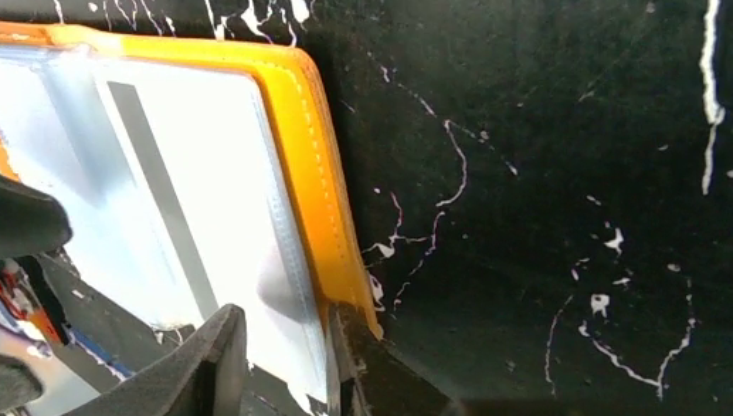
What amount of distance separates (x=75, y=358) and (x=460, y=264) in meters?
0.345

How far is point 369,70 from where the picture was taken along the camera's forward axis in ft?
0.360

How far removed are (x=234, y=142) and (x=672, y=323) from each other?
0.088m

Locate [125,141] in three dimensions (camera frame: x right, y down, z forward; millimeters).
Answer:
(-63, -17, 157)

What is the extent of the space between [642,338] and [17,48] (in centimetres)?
17.1

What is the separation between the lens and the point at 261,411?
0.760ft

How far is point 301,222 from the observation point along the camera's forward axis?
13.5cm

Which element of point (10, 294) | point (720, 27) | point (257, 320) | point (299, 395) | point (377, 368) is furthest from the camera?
point (10, 294)

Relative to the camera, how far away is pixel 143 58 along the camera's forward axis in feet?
0.444

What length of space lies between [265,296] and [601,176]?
0.092 meters

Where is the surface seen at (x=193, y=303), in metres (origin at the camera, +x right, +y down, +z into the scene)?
(-0.054, 0.030, 0.186)

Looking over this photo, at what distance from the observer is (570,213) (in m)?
0.100

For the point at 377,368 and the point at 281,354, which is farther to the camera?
the point at 281,354

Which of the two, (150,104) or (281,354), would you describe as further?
(281,354)

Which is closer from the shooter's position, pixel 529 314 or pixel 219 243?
pixel 529 314

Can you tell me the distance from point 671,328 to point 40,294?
340 mm

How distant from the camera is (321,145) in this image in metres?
0.118

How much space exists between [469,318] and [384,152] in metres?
0.039

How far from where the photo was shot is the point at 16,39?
0.177 meters

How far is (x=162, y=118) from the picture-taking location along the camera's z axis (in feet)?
0.462

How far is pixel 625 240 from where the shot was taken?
9.6cm

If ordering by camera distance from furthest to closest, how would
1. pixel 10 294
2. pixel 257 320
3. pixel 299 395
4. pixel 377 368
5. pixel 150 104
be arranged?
pixel 10 294 > pixel 299 395 > pixel 257 320 > pixel 150 104 > pixel 377 368

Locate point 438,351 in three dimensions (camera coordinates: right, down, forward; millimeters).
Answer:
(16, 32, 139)
